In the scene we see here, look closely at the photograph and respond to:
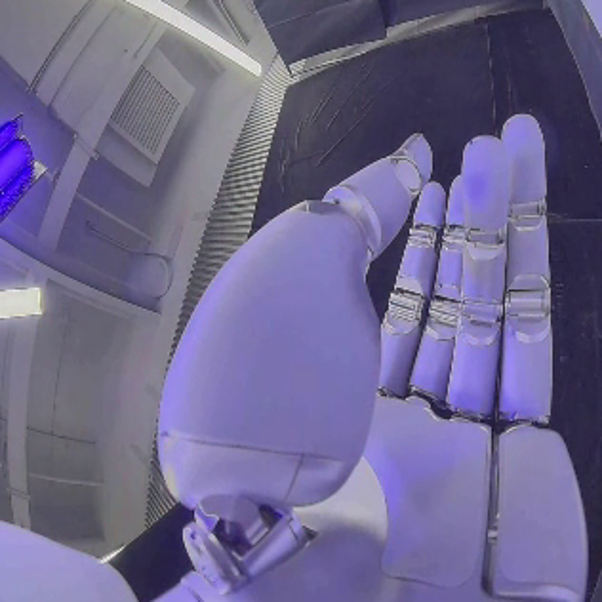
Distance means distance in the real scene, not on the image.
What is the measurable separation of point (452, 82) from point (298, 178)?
0.788 m

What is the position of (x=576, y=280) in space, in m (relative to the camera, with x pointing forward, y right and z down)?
(0.447, 0.741, -0.007)

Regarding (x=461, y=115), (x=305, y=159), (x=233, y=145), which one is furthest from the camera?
(x=233, y=145)

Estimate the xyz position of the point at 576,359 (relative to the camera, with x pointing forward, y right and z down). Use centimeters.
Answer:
(43.4, 70.8, 16.7)

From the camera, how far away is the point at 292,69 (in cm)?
151.0

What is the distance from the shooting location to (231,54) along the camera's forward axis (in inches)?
62.24

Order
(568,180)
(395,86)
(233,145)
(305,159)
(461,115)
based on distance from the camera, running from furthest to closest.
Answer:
(233,145), (305,159), (395,86), (461,115), (568,180)

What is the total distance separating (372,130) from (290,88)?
0.829m

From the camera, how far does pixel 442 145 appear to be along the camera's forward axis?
74.3 cm

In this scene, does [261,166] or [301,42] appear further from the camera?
[261,166]

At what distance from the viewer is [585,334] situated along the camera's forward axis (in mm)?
420

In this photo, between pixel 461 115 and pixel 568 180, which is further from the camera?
pixel 461 115

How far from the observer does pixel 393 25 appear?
0.895 metres

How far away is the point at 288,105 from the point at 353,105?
0.544 meters

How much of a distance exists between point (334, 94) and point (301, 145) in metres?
0.284

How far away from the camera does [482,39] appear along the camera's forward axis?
25.99 inches

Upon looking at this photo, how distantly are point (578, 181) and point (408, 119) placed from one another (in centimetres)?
65.9

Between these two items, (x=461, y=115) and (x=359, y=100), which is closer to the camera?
(x=461, y=115)

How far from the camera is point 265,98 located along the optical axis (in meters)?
1.652

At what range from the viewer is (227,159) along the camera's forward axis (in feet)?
6.184

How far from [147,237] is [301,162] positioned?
1388 mm

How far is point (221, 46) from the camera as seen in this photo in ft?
4.856

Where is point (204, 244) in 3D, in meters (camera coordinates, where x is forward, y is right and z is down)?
(1.722, -0.662, -0.286)
